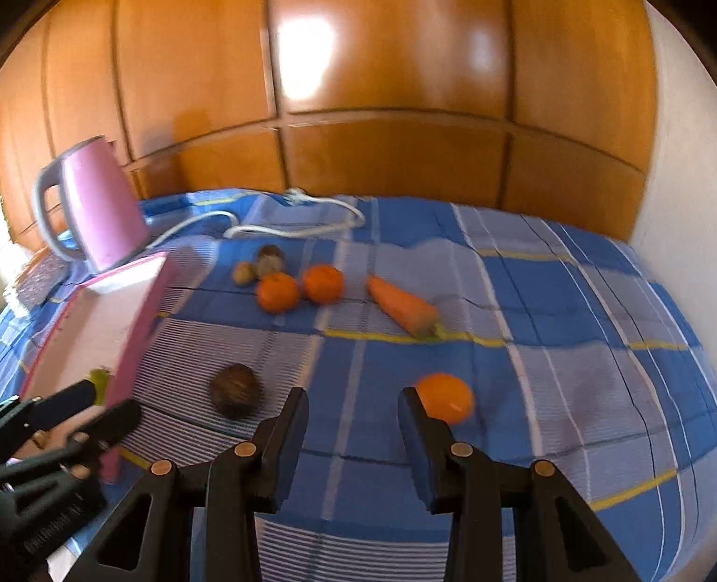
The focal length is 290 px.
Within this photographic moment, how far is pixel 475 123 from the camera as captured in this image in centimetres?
39.2

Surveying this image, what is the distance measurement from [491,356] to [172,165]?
0.640 m

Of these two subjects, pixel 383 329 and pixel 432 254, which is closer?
pixel 383 329

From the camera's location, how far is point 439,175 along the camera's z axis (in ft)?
1.497

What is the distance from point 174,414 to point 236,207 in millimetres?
399

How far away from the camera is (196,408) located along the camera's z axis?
17.9 centimetres

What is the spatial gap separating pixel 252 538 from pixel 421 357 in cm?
19.0

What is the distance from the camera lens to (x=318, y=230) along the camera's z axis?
0.349 meters

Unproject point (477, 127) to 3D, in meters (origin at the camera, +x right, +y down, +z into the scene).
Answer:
(0.197, -0.277, 0.396)

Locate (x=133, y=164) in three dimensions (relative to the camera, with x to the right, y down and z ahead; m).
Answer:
(-0.505, -0.307, 0.460)

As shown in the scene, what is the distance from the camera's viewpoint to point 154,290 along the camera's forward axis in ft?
0.863

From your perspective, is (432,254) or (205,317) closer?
(205,317)

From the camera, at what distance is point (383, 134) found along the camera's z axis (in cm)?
42.5

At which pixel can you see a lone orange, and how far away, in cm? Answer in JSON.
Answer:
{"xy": [445, 398], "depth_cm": 16.0}

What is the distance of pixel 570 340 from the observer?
0.220m

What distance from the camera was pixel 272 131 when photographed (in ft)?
1.421

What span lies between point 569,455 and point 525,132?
0.483 metres

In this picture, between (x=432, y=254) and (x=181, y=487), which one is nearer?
(x=181, y=487)
